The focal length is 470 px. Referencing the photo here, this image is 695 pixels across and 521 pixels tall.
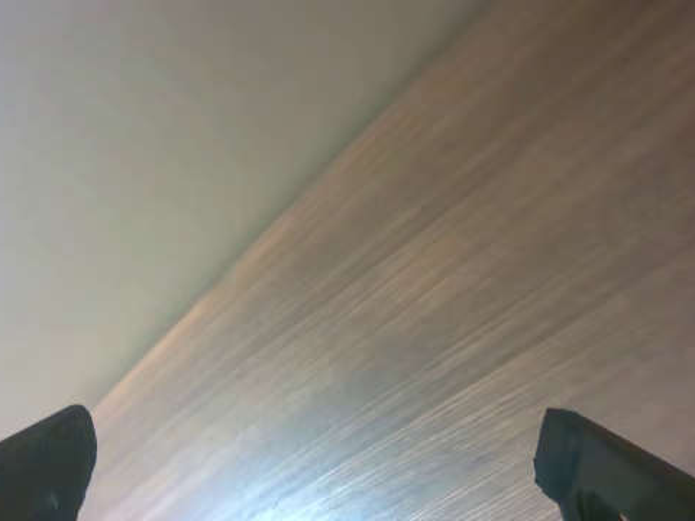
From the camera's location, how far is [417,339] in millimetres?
340

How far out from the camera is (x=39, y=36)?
11.76 inches

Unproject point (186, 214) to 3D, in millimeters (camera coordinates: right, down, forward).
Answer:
(-157, -44, 449)

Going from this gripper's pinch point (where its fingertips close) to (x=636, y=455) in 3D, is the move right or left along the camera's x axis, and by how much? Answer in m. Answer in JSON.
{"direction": "right", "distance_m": 0.050}

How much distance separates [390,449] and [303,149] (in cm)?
27.8

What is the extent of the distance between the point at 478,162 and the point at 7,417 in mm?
618

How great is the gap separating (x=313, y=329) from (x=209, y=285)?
6.62 inches

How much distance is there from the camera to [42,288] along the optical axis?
0.442 m

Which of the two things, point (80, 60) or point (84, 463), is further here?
point (80, 60)

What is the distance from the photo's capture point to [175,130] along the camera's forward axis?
385mm

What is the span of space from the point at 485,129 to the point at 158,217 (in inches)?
11.88

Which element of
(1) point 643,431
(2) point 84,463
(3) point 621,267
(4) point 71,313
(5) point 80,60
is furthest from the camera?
(4) point 71,313

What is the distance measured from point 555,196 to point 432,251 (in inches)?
3.60

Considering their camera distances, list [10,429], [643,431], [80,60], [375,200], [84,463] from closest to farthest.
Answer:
[84,463] < [643,431] < [80,60] < [375,200] < [10,429]

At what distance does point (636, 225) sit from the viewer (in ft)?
0.921

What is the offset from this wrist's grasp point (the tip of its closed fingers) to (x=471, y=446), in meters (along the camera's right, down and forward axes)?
(0.081, 0.081, 0.199)

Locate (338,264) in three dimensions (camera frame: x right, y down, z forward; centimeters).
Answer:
(-0.9, 0.3, 40.8)

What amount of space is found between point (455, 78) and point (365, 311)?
0.686ft

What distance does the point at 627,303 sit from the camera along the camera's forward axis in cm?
27.0

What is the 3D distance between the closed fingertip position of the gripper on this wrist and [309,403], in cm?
29.6

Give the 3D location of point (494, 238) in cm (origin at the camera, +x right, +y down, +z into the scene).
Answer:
(10.1, -1.6, 33.1)

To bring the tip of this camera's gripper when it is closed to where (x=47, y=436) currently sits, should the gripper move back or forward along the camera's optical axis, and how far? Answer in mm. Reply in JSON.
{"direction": "back", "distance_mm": 19}

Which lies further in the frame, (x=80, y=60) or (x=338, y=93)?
(x=338, y=93)

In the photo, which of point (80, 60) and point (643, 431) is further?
point (80, 60)

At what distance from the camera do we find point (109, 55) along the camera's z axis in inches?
12.74

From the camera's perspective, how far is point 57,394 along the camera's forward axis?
0.562 metres

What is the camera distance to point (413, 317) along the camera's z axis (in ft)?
1.140
